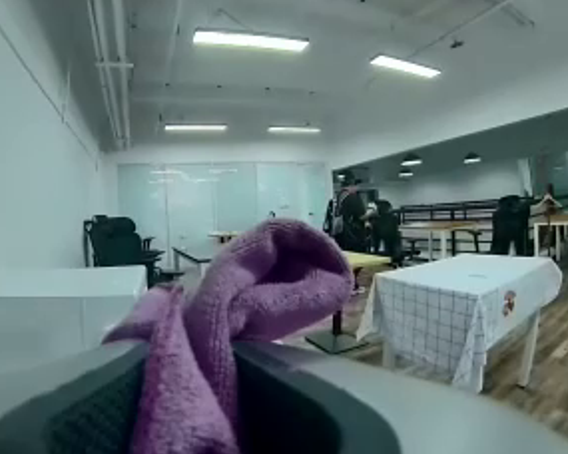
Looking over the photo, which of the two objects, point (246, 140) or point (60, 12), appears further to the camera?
point (246, 140)

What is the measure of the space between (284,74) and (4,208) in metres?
4.931

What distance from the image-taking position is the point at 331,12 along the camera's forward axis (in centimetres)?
341.9

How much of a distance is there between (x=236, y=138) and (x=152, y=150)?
1649 mm

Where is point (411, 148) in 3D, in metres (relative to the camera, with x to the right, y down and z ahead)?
(2.236, -1.295, 5.168)

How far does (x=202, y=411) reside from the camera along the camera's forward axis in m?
0.081

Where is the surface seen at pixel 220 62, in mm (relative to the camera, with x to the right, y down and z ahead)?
(-905, -2612, 4292)

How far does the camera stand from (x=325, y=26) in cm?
372.1

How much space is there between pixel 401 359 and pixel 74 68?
3.844 meters

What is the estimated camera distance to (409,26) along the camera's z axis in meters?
3.809

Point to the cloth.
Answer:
(208, 369)

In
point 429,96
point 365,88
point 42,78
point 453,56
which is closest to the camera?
point 42,78

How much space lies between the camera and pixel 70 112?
244.6cm

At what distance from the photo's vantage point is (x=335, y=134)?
6.359 meters

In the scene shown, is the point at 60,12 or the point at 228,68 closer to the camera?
the point at 60,12

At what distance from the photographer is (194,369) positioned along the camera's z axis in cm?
8.8

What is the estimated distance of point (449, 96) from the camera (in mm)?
4490

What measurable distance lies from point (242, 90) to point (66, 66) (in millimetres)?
3809
